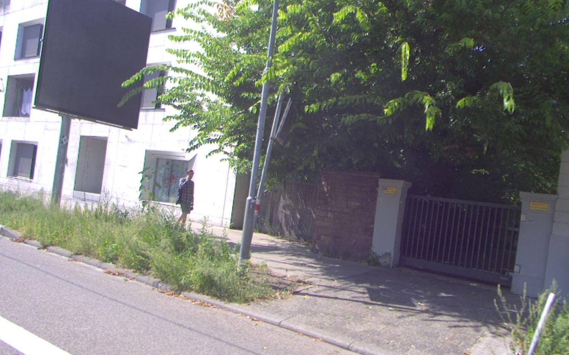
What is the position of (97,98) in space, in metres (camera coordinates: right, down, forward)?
(-4.79, -1.95, 11.75)

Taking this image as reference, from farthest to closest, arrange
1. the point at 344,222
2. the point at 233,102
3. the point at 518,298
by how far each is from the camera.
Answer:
the point at 344,222 → the point at 233,102 → the point at 518,298

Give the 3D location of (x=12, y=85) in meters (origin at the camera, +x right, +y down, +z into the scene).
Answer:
(-16.48, -5.38, 28.45)

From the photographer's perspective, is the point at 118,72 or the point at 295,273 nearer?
the point at 295,273

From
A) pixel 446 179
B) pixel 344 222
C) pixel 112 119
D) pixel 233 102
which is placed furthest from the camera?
pixel 446 179

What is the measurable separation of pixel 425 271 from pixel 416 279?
1325mm

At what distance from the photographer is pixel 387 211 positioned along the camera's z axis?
978 centimetres

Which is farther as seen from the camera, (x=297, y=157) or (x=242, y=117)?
(x=297, y=157)

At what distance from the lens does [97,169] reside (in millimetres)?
23004

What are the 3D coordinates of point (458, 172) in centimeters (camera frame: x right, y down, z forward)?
(607, -19, 1407)

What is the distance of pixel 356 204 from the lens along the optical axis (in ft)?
33.9

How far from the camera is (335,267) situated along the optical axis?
9111mm

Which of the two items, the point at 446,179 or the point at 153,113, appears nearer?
the point at 446,179

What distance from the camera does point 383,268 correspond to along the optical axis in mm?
9531

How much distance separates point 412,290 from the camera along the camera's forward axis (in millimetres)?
7661

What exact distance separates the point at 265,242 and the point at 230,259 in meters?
4.40

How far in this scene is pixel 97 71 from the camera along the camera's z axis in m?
11.7

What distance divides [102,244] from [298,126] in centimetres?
432

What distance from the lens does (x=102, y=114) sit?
11.8m

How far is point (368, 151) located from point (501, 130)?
3494 mm

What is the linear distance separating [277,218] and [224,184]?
94.2 inches

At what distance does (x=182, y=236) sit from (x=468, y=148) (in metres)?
6.25

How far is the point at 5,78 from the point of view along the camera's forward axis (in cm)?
2847
